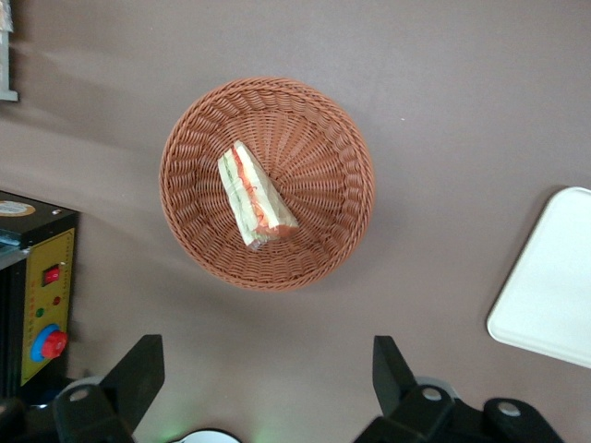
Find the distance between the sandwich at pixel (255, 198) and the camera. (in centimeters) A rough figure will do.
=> 44
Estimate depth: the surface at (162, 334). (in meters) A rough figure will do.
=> 0.63
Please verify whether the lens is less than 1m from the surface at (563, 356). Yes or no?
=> yes
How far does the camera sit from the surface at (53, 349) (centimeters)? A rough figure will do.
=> 55
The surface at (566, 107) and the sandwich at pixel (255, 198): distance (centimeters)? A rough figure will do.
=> 44
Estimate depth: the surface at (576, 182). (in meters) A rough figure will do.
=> 0.51
